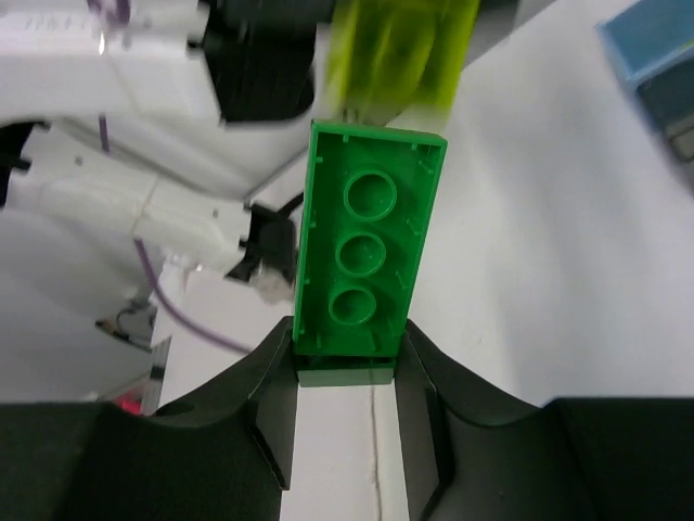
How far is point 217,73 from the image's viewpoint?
255 millimetres

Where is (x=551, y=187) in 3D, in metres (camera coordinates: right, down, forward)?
(0.189, -0.075, 0.407)

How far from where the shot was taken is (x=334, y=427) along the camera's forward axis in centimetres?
47.3

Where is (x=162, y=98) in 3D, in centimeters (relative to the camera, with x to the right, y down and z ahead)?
(-12.4, -10.8, 27.3)

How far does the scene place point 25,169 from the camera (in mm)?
328

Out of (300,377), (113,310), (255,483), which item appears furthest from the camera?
(113,310)

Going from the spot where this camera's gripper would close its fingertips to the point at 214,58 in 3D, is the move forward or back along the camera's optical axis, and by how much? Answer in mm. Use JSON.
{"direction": "forward", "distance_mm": 99}

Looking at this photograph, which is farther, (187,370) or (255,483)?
(187,370)

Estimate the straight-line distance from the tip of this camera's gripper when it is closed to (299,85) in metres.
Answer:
0.176

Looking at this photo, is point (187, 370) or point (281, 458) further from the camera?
point (187, 370)

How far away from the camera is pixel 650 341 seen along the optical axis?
0.998 feet

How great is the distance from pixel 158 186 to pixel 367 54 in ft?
1.137

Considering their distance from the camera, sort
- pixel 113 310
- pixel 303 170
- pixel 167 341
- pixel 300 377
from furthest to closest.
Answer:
1. pixel 113 310
2. pixel 167 341
3. pixel 303 170
4. pixel 300 377

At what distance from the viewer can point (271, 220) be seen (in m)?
0.465

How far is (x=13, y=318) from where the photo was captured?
4.273ft

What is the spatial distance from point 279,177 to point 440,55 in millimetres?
713

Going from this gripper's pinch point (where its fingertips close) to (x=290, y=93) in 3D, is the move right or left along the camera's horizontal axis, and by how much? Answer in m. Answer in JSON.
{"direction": "left", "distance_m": 0.038}

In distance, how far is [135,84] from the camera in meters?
0.265

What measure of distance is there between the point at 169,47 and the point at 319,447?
0.409 meters

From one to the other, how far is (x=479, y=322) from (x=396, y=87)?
0.330 m

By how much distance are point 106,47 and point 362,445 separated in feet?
1.307

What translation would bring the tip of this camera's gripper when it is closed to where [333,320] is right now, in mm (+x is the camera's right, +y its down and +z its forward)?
(-3, -5, -24)

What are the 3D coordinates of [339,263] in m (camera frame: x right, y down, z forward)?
(-0.004, -0.001, 0.114)

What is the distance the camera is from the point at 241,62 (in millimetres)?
250

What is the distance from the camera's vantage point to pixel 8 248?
3.450ft

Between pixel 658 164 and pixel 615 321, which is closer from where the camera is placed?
pixel 615 321

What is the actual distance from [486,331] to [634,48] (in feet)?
0.915
